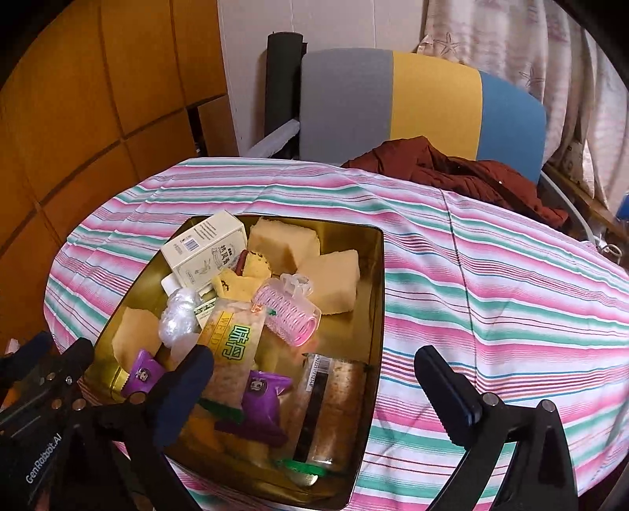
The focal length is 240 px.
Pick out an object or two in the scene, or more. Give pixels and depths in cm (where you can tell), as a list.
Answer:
- striped tablecloth (491,283): 26.3 cm
- pink hair roller (287,315): 20.7 cm
- cream carton (205,252): 23.8 cm
- clear-wrapped brown bar (334,401)

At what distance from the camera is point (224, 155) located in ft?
3.889

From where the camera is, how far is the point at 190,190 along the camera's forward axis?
0.477 meters

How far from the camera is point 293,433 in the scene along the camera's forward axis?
0.154 meters

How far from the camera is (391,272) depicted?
0.282 m

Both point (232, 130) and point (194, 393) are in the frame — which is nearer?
point (194, 393)

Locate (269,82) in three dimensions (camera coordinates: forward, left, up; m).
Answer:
(0.836, 0.197, 0.882)

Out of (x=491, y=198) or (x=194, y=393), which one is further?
(x=491, y=198)

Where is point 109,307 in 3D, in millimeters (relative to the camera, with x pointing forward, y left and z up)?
(268, 308, -48)

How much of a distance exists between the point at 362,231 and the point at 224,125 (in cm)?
125.8

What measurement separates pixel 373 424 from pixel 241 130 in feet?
4.935

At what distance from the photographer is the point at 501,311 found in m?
0.231

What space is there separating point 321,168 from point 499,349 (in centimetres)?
44.5

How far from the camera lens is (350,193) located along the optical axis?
15.64 inches

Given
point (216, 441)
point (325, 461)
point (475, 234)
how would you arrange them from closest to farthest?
point (325, 461) < point (216, 441) < point (475, 234)

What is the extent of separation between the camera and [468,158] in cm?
75.0

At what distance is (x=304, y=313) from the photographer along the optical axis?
0.674 feet

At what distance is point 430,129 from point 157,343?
1.031 m
